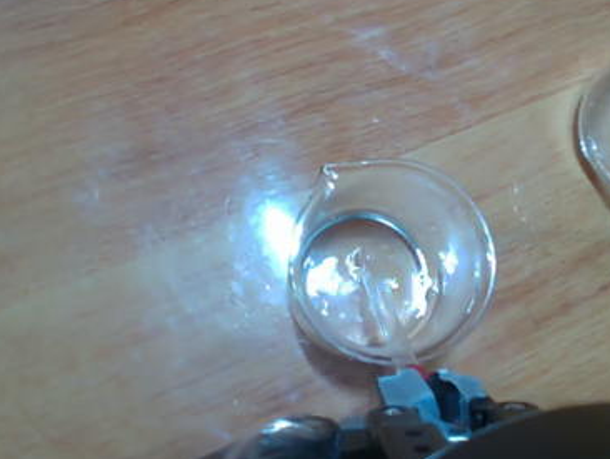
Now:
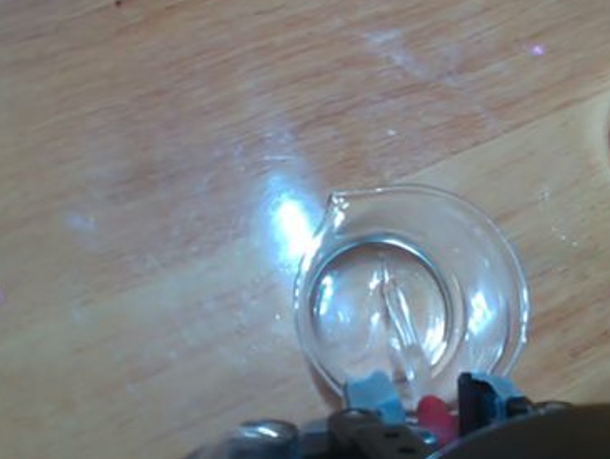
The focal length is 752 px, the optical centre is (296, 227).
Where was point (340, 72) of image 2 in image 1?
[329, 64]
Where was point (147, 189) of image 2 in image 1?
[148, 168]
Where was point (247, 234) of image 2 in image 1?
[240, 211]
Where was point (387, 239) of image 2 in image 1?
[371, 216]
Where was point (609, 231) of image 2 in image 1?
[571, 213]
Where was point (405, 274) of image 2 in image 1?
[386, 249]
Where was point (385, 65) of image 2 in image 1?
[370, 59]
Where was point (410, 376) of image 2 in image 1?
[386, 338]
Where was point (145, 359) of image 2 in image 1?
[145, 324]
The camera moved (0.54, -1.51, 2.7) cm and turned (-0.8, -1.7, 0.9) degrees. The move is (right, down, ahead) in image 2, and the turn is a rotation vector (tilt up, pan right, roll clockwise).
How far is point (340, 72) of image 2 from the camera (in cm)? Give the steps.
Match in image 1: (329, 64)
Lens distortion: small
Without the rotation = (329, 64) rotated by (0.8, 1.7, -0.9) degrees = (349, 52)
Shift in y = 52 - 72 = -20 px
Pixels from centre = 52 - 227 = -175 px
Depth = (focal length · move down - pixels from centre · move ahead) / shift = (752 · (-1.51) - (-175) · 2.7) / (-20) = (-1135.52 - (-472.5)) / (-20) = -663.02 / (-20) = 33.2 cm
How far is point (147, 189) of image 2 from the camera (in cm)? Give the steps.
Match in image 1: (148, 168)
Lens distortion: small
Without the rotation = (148, 168) rotated by (0.8, 1.7, -0.9) degrees = (170, 160)
Shift in y = 160 - 189 = -29 px
Pixels from centre = 160 - 227 = -67 px
Depth = (focal length · move down - pixels from centre · move ahead) / shift = (752 · (-1.51) - (-67) · 2.7) / (-29) = (-1135.52 - (-180.9)) / (-29) = -954.62 / (-29) = 32.9 cm
